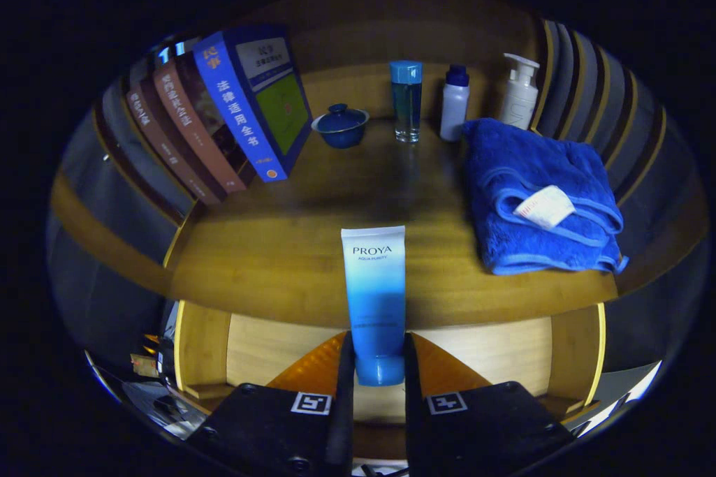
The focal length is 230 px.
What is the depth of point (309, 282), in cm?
19.5
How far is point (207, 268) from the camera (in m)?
0.21
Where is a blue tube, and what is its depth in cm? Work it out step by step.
Position in the image: (374, 245)
Endpoints: (349, 308), (405, 305)
Apparent size = √((405 - 349)² + (308 - 305)²) = 56 px
Real size ≈ 3.1 cm
Distance = focal length · real size / apparent size = 230 · 3.1 / 56 = 12.7 cm
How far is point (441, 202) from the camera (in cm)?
23.4
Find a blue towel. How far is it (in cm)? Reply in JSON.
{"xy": [520, 161], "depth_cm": 15.3}
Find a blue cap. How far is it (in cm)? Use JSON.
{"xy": [408, 77], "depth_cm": 17.4}
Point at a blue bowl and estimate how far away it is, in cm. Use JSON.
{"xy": [343, 138], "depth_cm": 26.7}
